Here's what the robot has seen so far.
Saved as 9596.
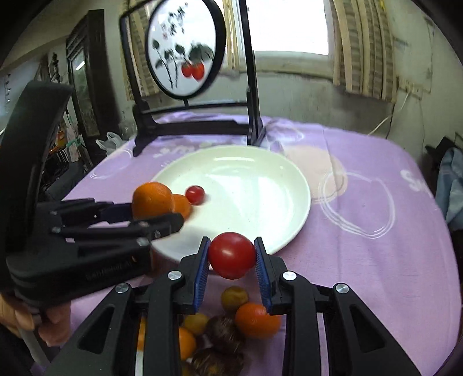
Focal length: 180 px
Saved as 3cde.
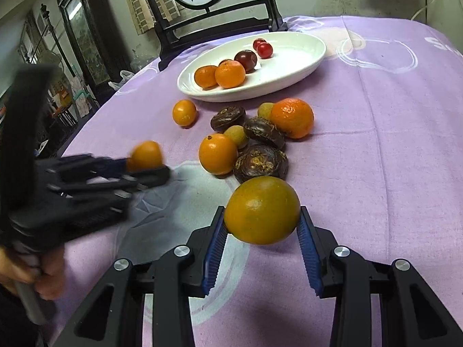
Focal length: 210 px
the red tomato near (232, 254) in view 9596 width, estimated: 2.9 cm.
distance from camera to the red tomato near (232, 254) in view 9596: 10.0 cm.
